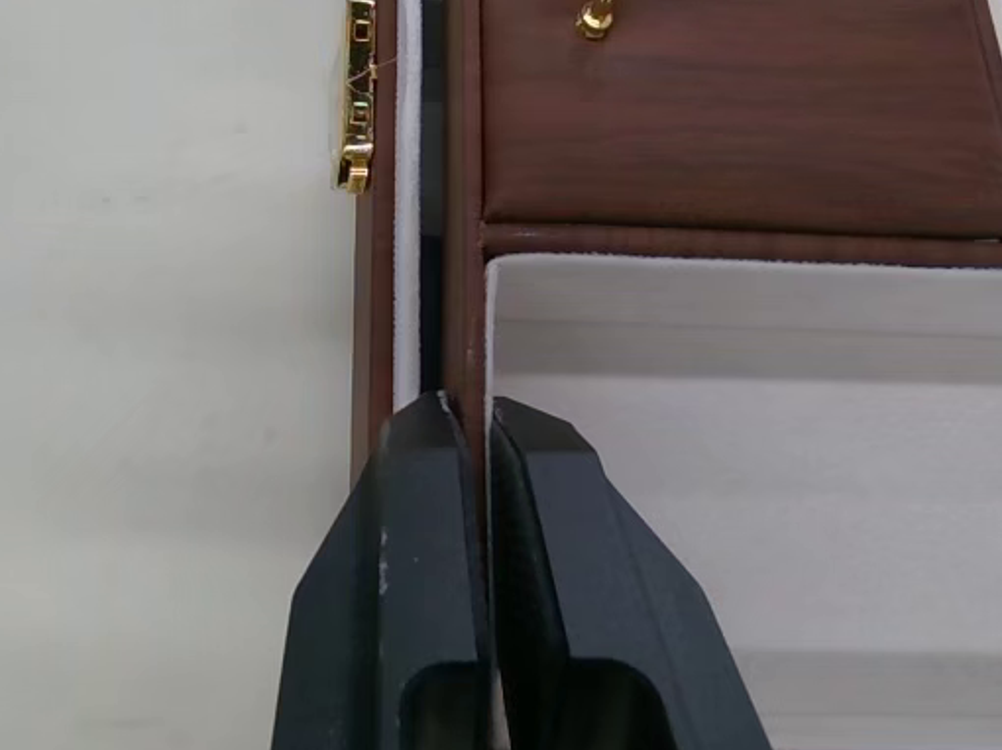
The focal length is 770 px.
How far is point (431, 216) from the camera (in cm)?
10.5
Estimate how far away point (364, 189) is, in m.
0.123
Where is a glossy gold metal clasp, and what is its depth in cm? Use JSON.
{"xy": [354, 161], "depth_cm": 11.9}
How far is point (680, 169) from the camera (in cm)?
10.3
